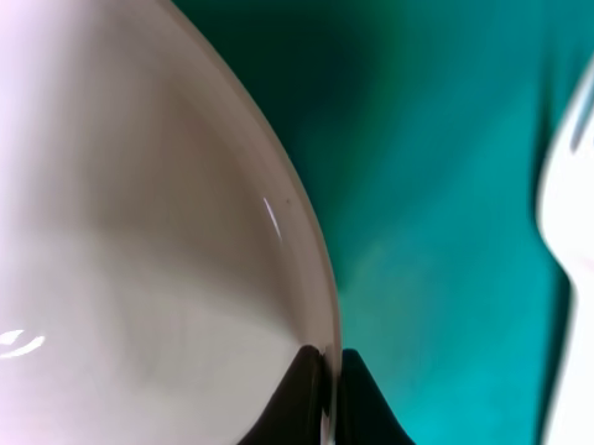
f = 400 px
How far is the spot at pixel (176, 24) from where the picture was taken in millimeters? The spot at pixel (176, 24) appears at a camera distance of 84 millimetres.
What's the distance from my viewpoint to the spot at pixel (585, 237) in millimeters? The estimated depth of the spot at pixel (585, 237) from the camera is 92 millimetres.
How far away from the viewer does the spot at pixel (144, 146) sit in millimeters? In this image, the depth of the spot at pixel (144, 146) is roughly 99 millimetres.
